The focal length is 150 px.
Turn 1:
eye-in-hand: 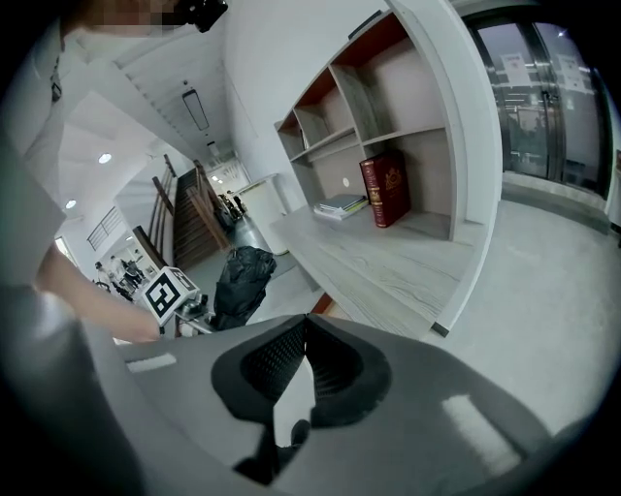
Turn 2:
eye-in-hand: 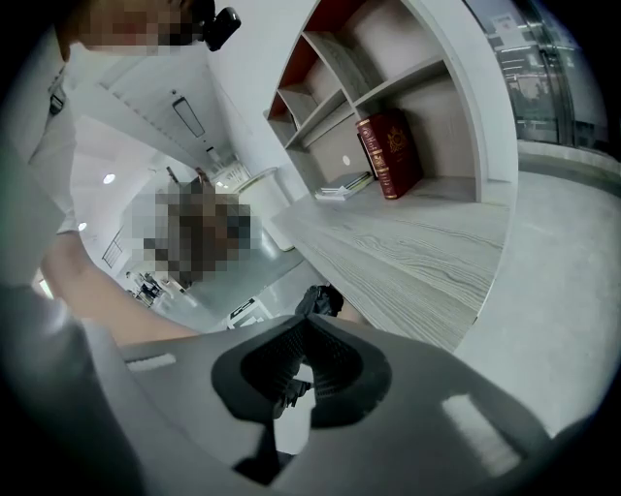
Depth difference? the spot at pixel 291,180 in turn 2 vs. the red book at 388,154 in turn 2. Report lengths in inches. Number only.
50
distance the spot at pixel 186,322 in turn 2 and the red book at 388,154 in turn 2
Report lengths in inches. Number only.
103
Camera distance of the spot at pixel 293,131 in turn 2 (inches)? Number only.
32
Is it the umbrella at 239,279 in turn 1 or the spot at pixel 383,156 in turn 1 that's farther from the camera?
spot at pixel 383,156 in turn 1
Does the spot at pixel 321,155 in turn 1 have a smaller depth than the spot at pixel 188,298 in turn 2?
yes
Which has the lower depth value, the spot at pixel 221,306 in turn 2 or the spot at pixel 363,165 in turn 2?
spot at pixel 363,165 in turn 2
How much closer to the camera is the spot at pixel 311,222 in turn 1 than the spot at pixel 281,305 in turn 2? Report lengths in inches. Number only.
16
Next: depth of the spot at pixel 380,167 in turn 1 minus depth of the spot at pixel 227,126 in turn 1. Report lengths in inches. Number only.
-93
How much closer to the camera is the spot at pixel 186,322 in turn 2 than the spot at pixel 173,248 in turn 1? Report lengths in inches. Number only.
53
